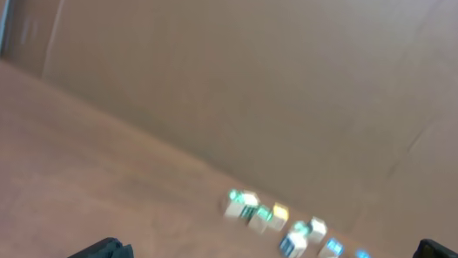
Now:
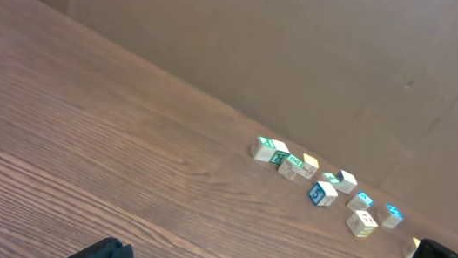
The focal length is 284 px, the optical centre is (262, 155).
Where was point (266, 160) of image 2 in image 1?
[236, 216]
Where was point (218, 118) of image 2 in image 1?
[188, 175]
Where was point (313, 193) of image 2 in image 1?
[283, 247]
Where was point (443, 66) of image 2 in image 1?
[394, 121]
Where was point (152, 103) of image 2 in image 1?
[122, 163]
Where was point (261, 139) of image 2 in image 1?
[231, 195]
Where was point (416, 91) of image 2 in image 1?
[373, 143]
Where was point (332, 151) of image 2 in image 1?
[301, 201]
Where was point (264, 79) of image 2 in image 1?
[233, 135]
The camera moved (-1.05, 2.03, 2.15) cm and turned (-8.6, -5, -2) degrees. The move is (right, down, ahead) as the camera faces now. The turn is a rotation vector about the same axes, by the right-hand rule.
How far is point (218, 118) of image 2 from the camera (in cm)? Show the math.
In image 1: (188, 175)
Lens distortion: small
With the camera's turn undone = (188, 175) rotated by (8.6, 5, 2) degrees = (214, 130)
Parallax in y = 130 − 118 = 12 px
Pixels from centre = 130 − 155 = -25 px
Depth = (focal length × move down − pixels from centre × move ahead) / parallax = (284 × 2.03 − (-25) × 2.15) / 12 = (576.52 − (-53.75)) / 12 = 630.27 / 12 = 52.5 cm
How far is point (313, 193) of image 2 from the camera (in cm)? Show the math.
In image 1: (283, 247)
Lens distortion: small
With the camera's turn undone = (283, 247) rotated by (8.6, 5, 2) degrees = (305, 203)
Parallax in y = 203 − 193 = 10 px
Pixels from centre = 203 − 155 = 48 px
Depth = (focal length × move down − pixels from centre × move ahead) / parallax = (284 × 2.03 − 48 × 2.15) / 10 = (576.52 − 103.2) / 10 = 473.32 / 10 = 47.3 cm
